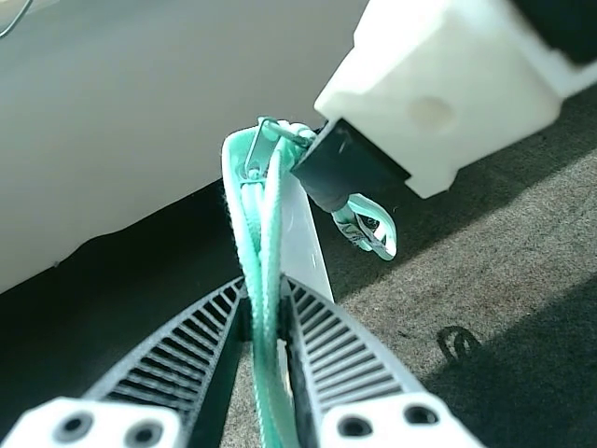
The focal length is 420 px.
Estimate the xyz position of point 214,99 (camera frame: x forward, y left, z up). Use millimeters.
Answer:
(480, 97, 141)

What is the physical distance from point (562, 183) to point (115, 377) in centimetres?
40.3

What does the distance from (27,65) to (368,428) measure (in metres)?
0.444

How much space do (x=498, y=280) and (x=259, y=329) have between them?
0.870 ft

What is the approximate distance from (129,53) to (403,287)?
345mm

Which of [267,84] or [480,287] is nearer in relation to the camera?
[480,287]

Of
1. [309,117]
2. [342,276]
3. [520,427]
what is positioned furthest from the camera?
[309,117]

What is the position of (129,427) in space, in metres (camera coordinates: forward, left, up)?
(0.070, 0.028, -0.034)

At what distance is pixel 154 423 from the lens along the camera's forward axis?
0.072m

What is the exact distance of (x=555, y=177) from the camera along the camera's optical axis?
383 millimetres

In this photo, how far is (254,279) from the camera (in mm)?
127

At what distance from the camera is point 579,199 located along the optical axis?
358mm

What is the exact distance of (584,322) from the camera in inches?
11.44

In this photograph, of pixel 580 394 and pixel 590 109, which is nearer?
pixel 580 394

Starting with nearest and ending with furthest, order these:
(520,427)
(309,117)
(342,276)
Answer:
(520,427) → (342,276) → (309,117)

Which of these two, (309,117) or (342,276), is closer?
(342,276)

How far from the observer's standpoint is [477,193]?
0.398 metres

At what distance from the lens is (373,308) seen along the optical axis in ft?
1.124

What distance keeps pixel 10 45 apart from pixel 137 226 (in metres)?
0.231

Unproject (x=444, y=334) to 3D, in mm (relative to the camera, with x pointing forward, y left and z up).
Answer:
(312, -107, -82)

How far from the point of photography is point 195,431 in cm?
7.9

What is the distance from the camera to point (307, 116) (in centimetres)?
54.0
